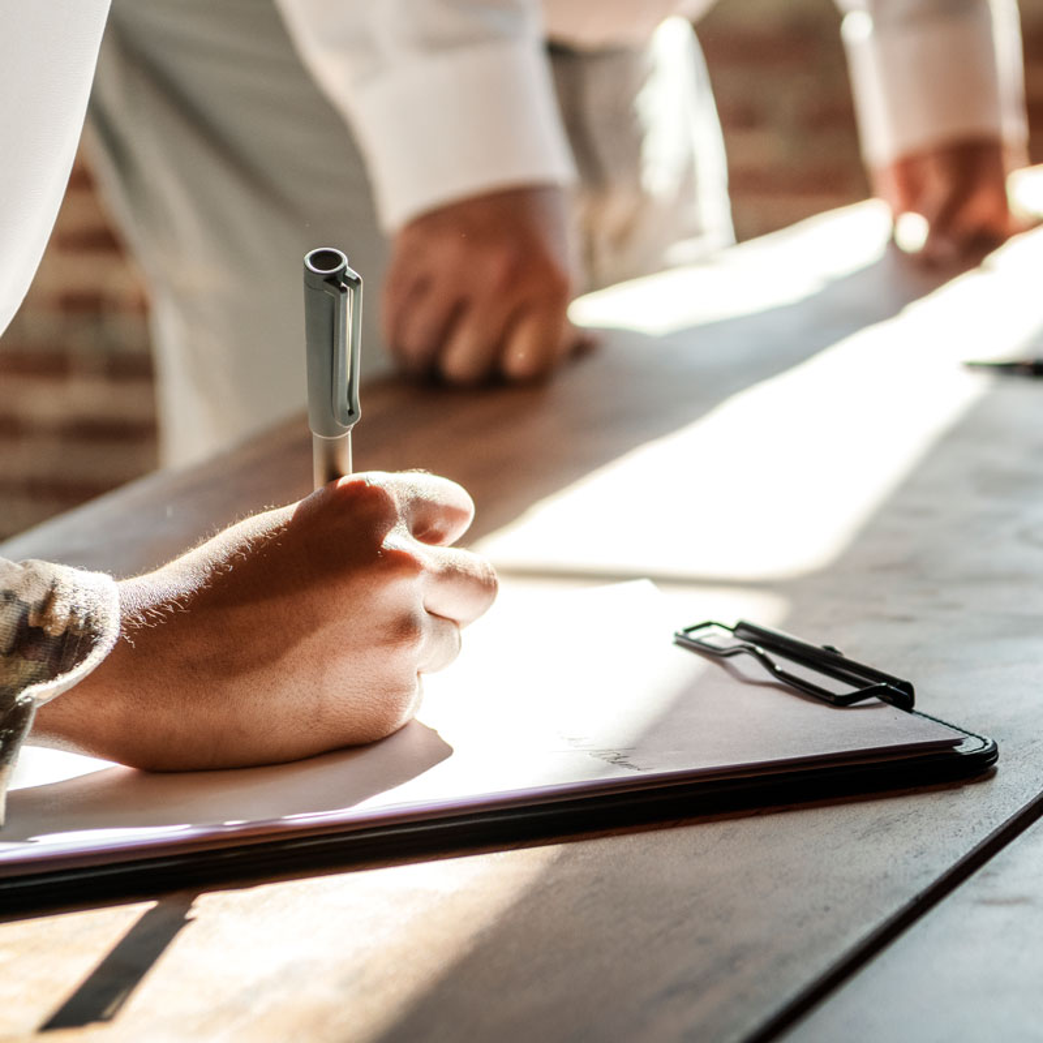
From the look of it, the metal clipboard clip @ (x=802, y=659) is 67.8 cm from the camera.
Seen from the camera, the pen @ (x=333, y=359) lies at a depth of 61.2 cm.
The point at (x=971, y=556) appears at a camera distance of 83.5 cm.
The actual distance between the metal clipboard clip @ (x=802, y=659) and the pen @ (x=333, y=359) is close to 18.5 cm.
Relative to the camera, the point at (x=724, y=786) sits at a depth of 59.9 cm.
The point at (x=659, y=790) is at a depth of 59.5 cm.
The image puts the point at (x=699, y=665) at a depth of 68.2 cm.
